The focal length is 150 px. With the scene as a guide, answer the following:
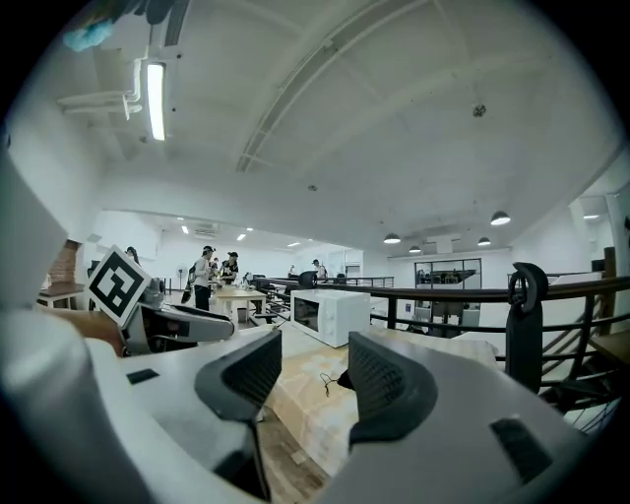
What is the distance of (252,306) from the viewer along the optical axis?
138.63 inches

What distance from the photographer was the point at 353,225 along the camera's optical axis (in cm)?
464.5

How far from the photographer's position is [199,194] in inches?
93.11

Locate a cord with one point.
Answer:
(326, 380)

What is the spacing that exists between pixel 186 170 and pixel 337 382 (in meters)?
3.808

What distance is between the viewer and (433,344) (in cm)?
57.6

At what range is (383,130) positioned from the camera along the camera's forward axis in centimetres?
195.0

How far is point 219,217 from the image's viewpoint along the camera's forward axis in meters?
2.640

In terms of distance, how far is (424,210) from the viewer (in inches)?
156.18

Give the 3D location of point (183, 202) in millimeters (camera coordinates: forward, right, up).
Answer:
(2200, -2506, 1072)

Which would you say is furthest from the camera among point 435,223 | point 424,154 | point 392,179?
point 435,223

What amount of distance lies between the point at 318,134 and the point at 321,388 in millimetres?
3131

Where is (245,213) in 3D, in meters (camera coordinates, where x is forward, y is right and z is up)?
(2.945, -1.479, 0.967)

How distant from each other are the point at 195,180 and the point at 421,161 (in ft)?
15.189

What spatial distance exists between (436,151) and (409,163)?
63.2cm

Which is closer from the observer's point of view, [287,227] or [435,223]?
[287,227]

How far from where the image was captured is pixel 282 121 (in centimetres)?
185.8

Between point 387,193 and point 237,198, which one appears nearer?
point 237,198
